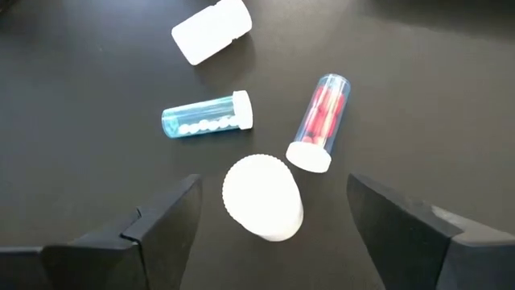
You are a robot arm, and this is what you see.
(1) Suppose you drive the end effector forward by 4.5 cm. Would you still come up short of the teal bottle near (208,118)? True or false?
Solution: true
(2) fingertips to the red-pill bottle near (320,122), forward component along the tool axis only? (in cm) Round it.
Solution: 6 cm
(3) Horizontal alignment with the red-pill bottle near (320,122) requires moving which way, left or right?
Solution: right
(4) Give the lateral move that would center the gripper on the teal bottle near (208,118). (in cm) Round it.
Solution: 4 cm to the left
